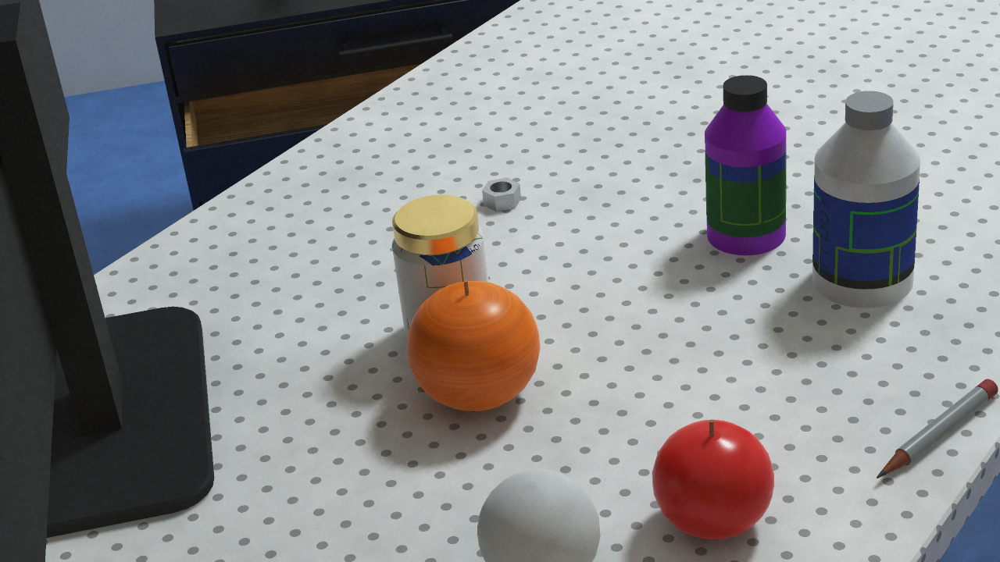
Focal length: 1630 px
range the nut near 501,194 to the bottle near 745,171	203 mm.
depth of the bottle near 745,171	1121 mm.
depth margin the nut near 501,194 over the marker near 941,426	270 mm.
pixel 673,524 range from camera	908 mm.
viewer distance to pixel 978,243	1145 mm.
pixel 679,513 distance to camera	890 mm.
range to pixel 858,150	1043 mm.
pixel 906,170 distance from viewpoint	1044 mm.
